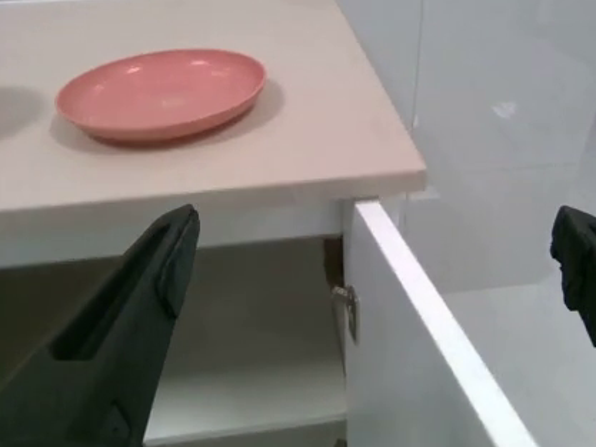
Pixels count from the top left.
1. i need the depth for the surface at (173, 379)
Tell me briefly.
Maybe 62.3 centimeters.
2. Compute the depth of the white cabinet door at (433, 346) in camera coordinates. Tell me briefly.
22.5 centimeters.
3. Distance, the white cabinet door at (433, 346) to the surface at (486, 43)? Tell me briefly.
80.8 centimeters or so.
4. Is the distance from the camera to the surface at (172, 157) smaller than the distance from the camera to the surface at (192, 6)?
Yes
